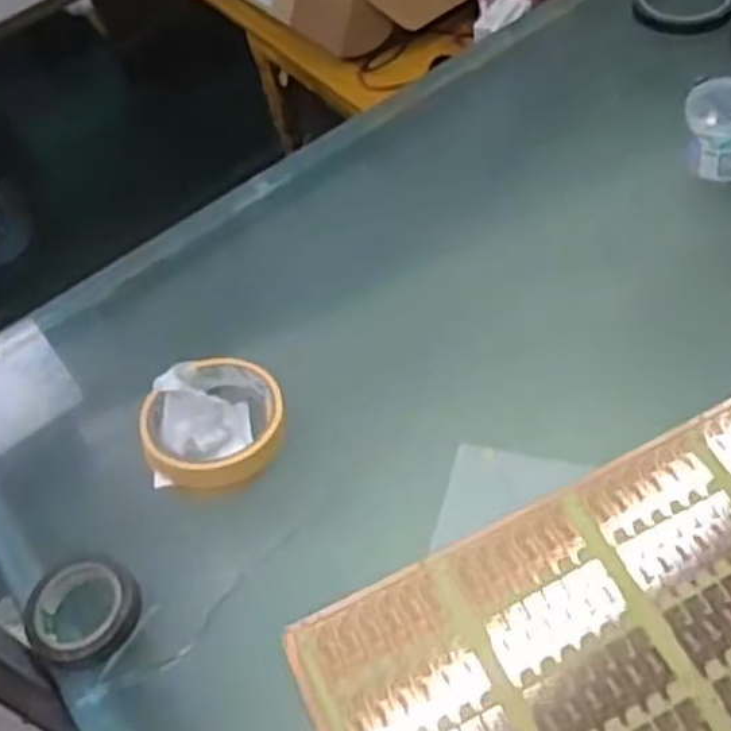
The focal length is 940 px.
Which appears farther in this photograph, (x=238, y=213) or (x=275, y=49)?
(x=275, y=49)

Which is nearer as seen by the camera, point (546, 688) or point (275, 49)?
point (546, 688)

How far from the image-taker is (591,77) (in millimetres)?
757

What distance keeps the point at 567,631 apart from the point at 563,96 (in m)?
0.447

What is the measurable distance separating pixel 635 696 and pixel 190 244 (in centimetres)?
46.7

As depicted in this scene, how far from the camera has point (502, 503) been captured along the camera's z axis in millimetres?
571

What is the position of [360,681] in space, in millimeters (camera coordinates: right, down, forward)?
(-1, 167, 519)

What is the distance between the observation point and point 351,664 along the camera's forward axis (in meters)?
0.525

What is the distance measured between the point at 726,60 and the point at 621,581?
457mm

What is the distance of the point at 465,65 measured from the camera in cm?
81.4

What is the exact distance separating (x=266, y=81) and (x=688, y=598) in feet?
3.255

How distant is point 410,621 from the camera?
0.536 m

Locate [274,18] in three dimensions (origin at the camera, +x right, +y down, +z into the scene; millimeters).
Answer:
(-113, -434, 1157)

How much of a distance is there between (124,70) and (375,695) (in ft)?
5.608

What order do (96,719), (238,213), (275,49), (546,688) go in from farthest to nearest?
(275,49)
(238,213)
(96,719)
(546,688)

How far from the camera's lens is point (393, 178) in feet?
2.569

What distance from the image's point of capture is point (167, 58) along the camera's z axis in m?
1.955

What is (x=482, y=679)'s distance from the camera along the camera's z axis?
510mm

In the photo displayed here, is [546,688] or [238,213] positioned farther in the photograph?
[238,213]

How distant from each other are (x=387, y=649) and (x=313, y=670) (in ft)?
0.135

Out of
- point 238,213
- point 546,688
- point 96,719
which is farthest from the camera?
point 238,213

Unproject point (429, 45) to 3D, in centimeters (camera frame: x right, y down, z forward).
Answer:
(8.0, -39.5, 113.2)

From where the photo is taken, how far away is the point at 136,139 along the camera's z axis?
1994 mm
